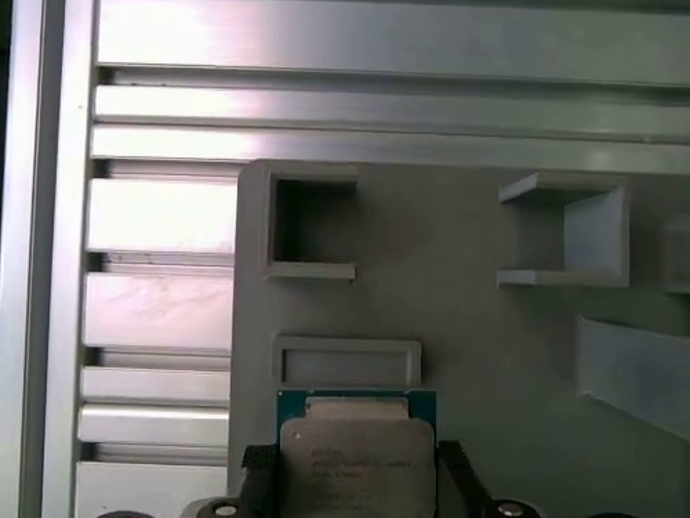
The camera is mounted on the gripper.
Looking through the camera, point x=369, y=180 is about 22.6 cm away.
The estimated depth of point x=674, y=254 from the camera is 22.7 cm.
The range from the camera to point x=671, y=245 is 22.8 cm.
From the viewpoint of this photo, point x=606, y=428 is 22.9 cm away.
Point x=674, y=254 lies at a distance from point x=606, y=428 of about 7.6 cm.
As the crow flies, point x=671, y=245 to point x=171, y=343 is 21.1 cm.
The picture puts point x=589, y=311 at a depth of 22.9 cm.
